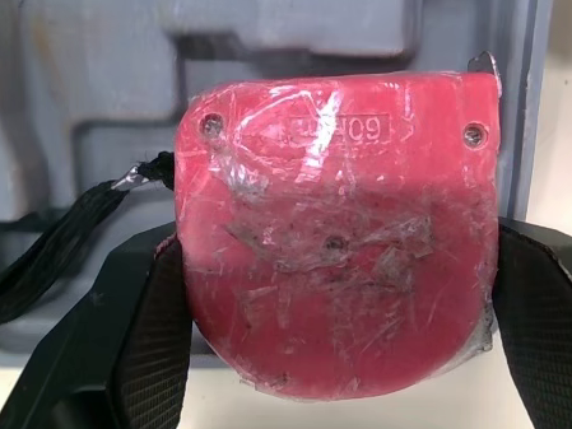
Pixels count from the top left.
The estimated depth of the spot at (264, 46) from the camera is 3.8 in.
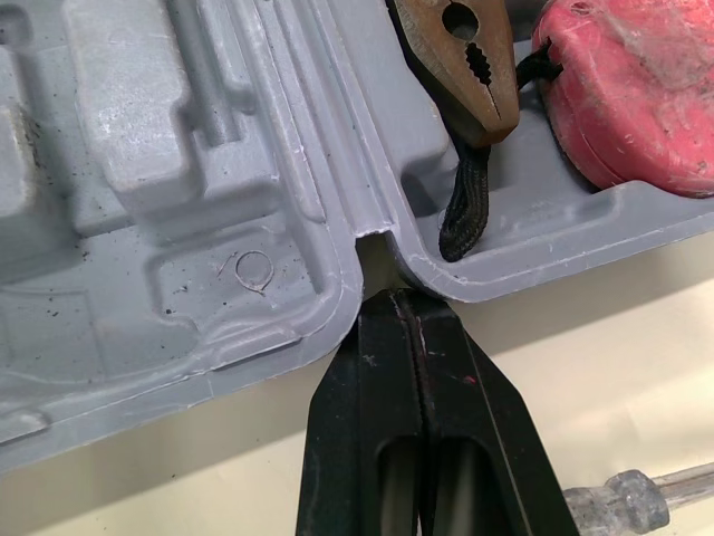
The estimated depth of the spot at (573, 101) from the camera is 4.0 in.
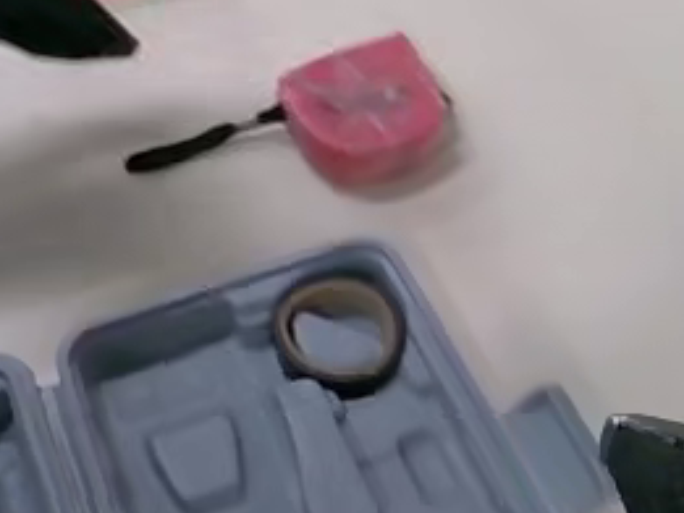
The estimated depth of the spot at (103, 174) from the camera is 15.5 in.
